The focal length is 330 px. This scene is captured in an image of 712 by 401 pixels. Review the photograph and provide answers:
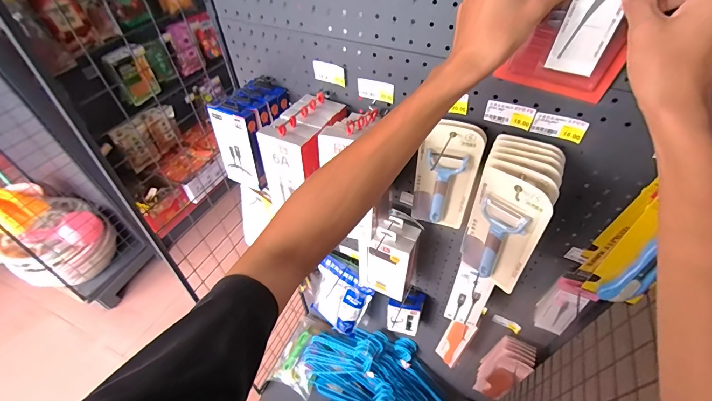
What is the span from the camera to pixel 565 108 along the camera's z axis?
0.409 m

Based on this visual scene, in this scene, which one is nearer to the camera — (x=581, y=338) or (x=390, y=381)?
(x=581, y=338)

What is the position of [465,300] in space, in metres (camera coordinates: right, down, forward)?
(0.213, 0.195, 0.650)

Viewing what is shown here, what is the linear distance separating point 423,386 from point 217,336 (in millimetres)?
1129

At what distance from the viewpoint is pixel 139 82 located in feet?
5.584

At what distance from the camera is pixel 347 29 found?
47.2 cm

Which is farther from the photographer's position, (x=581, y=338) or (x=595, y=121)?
(x=581, y=338)

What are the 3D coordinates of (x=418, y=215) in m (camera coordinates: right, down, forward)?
(0.115, 0.028, 0.615)

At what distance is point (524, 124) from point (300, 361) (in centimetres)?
115.4

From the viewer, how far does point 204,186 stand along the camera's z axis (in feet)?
6.429

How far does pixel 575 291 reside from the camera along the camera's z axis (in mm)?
534

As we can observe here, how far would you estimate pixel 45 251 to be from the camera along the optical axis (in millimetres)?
1422

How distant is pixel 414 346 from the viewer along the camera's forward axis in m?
1.114

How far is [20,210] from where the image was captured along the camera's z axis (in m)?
1.277

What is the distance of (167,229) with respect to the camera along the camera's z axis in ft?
6.241

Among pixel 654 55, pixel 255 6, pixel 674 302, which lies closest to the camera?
pixel 674 302

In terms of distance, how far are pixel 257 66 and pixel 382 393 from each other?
1034mm

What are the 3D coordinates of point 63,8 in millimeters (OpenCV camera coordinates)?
(-1107, -725, 1263)

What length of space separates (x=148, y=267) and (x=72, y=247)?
17.37 inches

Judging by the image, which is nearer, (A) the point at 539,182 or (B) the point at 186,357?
(B) the point at 186,357

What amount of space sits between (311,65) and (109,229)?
5.171 feet

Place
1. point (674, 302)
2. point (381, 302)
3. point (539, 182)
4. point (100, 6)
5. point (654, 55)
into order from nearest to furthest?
point (674, 302) → point (654, 55) → point (539, 182) → point (381, 302) → point (100, 6)

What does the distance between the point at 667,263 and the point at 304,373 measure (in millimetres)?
1239
